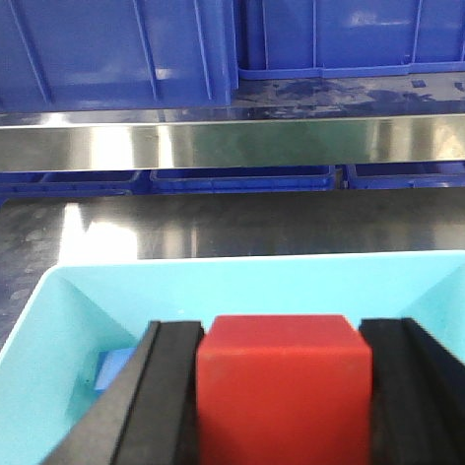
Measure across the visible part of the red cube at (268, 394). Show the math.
True size: about 3.2 cm
Endpoints: (197, 394), (370, 394)
Size in pixels = 370 - 197 = 173 px
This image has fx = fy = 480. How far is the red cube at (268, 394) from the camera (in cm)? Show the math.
Depth = focal length * true size / size in pixels = 480 * 3.2 / 173 = 8.9 cm
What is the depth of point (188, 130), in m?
0.552
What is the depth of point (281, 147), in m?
0.565
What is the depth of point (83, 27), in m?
0.552
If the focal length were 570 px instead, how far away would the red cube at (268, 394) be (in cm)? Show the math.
Depth = focal length * true size / size in pixels = 570 * 3.2 / 173 = 10.5 cm
